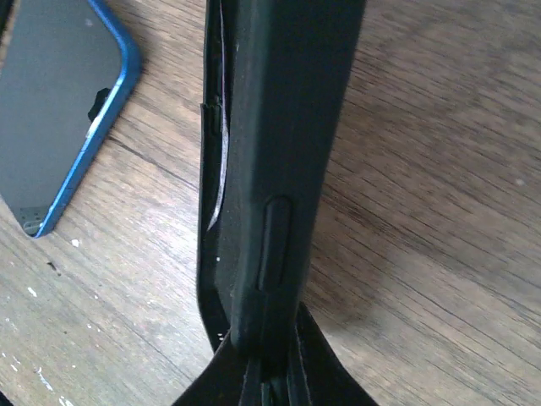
* **point x=510, y=194 depth value (centimetres):** 9
* **closest between point x=527, y=225 and point x=117, y=336:** point x=527, y=225
* **point x=500, y=85 depth from viewpoint (centimetres):** 9
* **point x=498, y=392 camera depth (centimetres):** 11
* **point x=429, y=84 camera distance (centimetres):** 10
